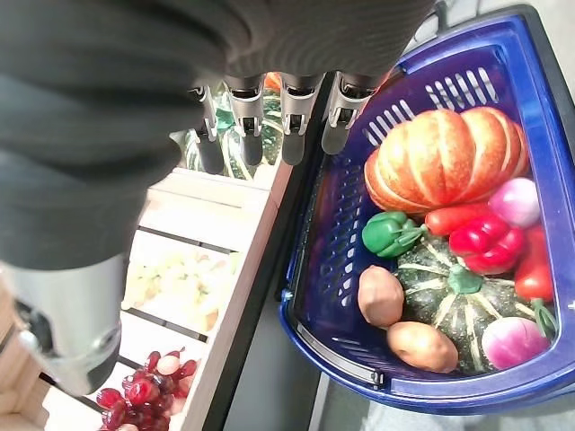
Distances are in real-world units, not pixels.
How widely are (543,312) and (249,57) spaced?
1.521 ft

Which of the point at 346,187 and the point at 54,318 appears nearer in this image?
the point at 54,318

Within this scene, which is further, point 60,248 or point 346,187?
point 346,187

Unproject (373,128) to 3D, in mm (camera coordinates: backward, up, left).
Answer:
(-526, 181, -181)

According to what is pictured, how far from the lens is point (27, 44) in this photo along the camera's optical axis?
0.124ft

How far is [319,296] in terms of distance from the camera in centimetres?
43.0

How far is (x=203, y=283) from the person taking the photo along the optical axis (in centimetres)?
52.2

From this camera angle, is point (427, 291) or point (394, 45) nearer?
point (394, 45)

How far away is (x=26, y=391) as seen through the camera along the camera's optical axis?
0.48 m

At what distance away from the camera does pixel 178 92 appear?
2.26 inches

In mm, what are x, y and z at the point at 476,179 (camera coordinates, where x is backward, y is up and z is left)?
(-409, 69, -287)

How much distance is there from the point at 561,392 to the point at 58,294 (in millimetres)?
299

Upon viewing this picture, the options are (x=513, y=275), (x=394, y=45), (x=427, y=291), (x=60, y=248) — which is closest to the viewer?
(x=60, y=248)

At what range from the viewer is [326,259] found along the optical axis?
462 millimetres

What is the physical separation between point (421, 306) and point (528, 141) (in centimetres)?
27.3

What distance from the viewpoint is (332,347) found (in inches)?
13.44

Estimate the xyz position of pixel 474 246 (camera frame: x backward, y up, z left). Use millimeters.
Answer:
(-380, -25, -264)

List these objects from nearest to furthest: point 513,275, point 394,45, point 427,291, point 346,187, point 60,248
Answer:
point 60,248, point 394,45, point 513,275, point 427,291, point 346,187

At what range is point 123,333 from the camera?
1.665 ft

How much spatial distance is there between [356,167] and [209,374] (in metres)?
0.44

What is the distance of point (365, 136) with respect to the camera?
0.54 metres

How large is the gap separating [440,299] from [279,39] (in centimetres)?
48.1

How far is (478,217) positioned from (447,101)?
0.615 feet
